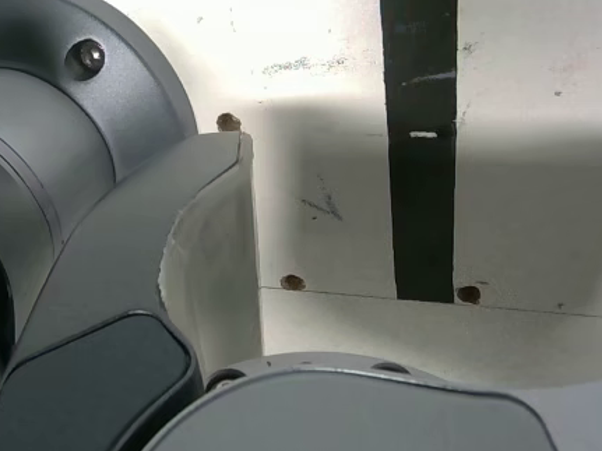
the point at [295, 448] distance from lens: 5.6 centimetres
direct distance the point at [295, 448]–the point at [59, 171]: 12.4 centimetres
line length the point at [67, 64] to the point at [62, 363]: 12.1 centimetres
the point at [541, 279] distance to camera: 19.2 centimetres
